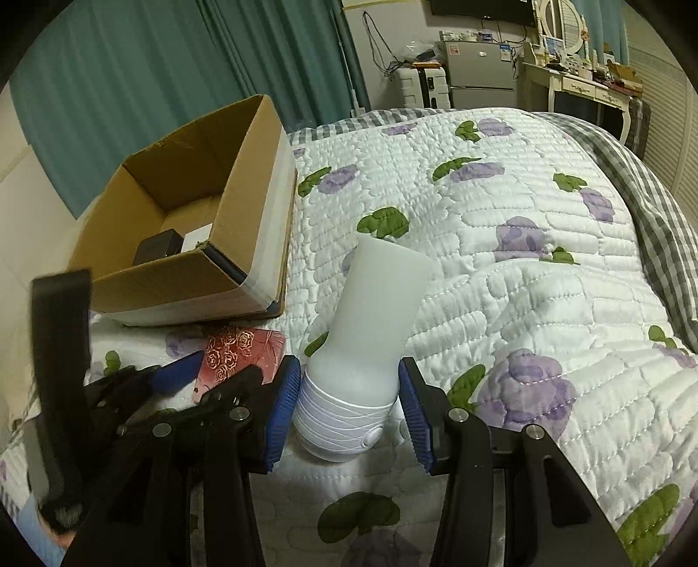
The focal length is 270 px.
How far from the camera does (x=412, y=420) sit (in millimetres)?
85

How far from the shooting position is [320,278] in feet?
0.713

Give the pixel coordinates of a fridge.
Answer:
(476, 74)

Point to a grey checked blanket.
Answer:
[655,196]

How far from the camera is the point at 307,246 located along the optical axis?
23.5cm

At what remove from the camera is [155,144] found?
21.5cm

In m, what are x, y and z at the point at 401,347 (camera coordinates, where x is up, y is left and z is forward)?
(-0.022, -0.021, 0.106)

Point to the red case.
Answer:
(240, 362)

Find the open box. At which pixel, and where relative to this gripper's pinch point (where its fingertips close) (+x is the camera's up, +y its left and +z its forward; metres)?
[196,218], offset (0.127, 0.187, 0.154)

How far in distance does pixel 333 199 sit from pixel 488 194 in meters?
0.143

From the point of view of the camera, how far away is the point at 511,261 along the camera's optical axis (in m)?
0.129

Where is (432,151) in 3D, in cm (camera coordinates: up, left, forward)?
(14.6, -8.6, 24.2)

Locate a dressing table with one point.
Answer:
(580,83)

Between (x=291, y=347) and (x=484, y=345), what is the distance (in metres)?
0.134

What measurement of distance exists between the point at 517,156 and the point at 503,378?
21.2cm

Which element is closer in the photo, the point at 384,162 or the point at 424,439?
the point at 424,439

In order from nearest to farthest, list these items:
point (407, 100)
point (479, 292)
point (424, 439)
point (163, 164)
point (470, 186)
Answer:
point (424, 439) → point (479, 292) → point (470, 186) → point (163, 164) → point (407, 100)

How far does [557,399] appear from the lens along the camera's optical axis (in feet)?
0.241

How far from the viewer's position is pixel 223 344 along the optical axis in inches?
7.68

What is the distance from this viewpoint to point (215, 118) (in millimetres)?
208

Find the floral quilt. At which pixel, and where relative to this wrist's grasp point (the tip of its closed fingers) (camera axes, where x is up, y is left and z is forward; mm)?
(502,227), offset (76, -92, 12)

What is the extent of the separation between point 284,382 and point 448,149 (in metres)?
0.261

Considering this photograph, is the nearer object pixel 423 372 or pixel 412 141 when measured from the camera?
pixel 423 372
